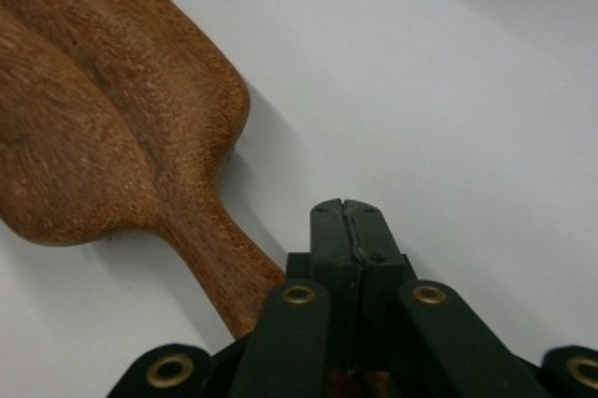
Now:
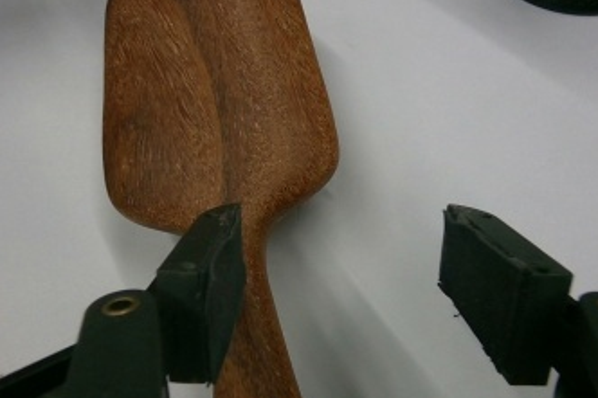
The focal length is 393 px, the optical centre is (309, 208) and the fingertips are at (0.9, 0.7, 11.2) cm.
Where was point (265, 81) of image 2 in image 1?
[134, 40]
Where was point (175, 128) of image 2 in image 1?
[58, 124]
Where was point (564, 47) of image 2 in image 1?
out of view
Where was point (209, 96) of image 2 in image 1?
[80, 76]
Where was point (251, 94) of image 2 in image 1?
[126, 57]
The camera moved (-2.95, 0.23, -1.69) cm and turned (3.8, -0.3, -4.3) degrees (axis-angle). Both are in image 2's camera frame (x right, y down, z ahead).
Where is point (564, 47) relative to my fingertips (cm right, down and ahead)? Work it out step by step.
In image 1: out of view, so can't triangulate
Depth by eye ~ 20.0 cm
Right of the camera ~ 13.2 cm
Down from the camera ~ -8.3 cm
From the fingertips = (right, down, depth) - fingertips = (13.2, -8.3, 20.0) - (0.9, 0.7, 11.2) = (12.3, -9.0, 8.8) cm
Between the fingers? no
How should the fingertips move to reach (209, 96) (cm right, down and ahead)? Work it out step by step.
In image 1: (80, 76)
Lens distortion: small
Without the rotation = (80, 76) rotated by (-3.8, 0.3, 4.3) degrees = (97, 89)
Disparity in x = 97 - 209 = -112 px
Pixels from centre = 97 - 309 = -212 px
Depth = (focal length * move right - pixels from centre * move ahead) / disparity = (393 * (-2.95) - (-212) * (-1.69)) / (-112) = (-1159.35 - 358.28) / (-112) = -1517.63 / (-112) = 13.6 cm
Right of the camera = (x - centre x) * depth / focal length = (209 - 309) * 13.6 / 393 = -3.5 cm
Down from the camera = (y - centre y) * depth / focal length = (96 - 208) * 13.6 / 393 = -3.9 cm
From the fingertips = (right, down, depth) - fingertips = (-3.5, -3.9, 13.6) - (0.9, 0.7, 11.2) = (-4.4, -4.6, 2.4) cm
Between the fingers? no
